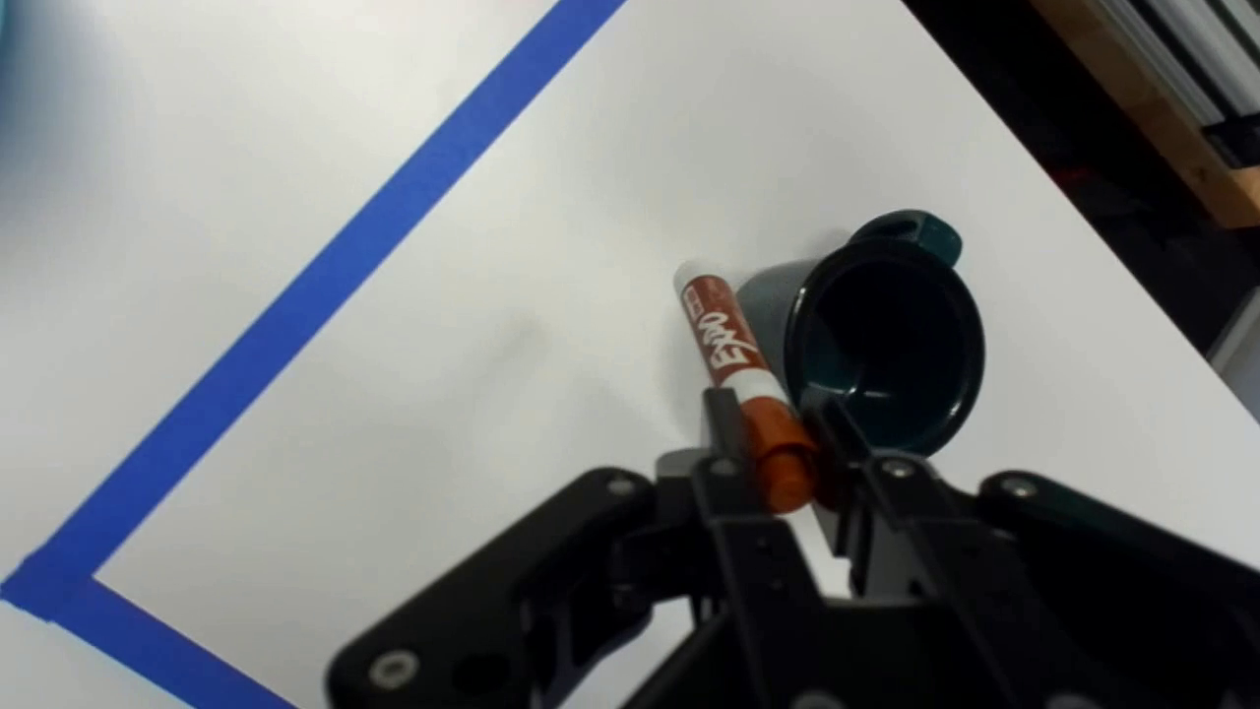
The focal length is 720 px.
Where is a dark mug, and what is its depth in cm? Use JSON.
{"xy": [863, 316], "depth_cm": 36.3}
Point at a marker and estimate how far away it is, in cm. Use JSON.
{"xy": [781, 444], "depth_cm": 14.9}
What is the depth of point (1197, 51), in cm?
41.9
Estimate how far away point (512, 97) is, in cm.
36.2
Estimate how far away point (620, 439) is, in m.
0.381
